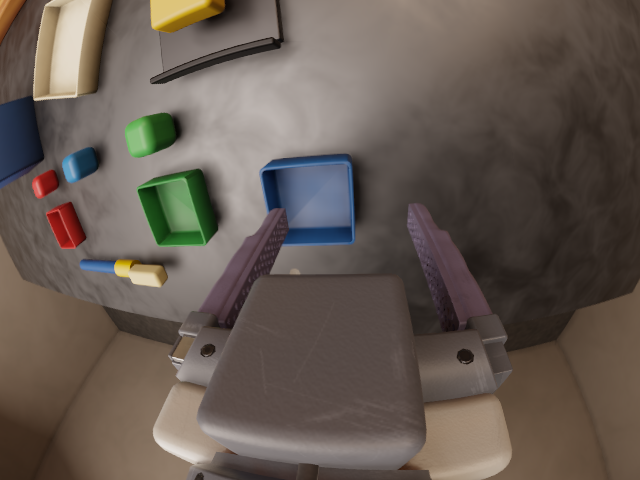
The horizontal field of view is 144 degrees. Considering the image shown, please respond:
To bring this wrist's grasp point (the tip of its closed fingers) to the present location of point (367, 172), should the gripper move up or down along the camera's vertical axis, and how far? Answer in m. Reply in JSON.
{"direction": "up", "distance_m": 0.041}

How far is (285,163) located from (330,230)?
0.074 metres

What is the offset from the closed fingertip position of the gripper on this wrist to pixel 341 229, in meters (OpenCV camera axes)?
(0.001, 0.006, 0.060)

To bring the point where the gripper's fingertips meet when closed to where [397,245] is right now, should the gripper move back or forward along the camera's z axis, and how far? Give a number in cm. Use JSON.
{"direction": "forward", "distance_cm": 7.1}

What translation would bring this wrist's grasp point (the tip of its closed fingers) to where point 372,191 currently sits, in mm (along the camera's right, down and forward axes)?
(27, -26, 46)

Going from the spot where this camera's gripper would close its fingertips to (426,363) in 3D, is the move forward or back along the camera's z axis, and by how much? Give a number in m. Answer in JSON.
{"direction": "back", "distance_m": 0.115}

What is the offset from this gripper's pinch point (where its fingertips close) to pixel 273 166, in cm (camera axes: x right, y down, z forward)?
(-5.2, -3.9, 1.4)

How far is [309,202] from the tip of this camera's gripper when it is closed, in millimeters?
64

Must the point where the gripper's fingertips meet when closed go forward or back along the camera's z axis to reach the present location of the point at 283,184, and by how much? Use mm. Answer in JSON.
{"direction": "forward", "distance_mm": 49}

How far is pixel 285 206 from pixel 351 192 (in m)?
0.069

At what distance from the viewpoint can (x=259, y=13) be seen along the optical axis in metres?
0.132

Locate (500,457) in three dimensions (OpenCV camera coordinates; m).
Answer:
(0.035, 0.042, 0.027)

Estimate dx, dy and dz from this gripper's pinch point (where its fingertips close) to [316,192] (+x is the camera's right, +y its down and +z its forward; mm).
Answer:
(-21, -25, 50)

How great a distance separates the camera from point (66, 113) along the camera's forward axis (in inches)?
7.36

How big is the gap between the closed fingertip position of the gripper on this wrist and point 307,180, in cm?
6.4

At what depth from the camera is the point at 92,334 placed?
1630mm

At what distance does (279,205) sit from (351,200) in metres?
0.071

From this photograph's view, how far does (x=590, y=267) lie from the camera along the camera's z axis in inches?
8.51

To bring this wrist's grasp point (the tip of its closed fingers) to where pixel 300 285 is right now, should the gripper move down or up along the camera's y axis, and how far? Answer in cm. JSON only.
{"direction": "down", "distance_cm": 2.4}

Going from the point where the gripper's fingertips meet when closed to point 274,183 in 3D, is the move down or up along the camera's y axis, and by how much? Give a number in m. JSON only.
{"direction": "up", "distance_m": 0.033}
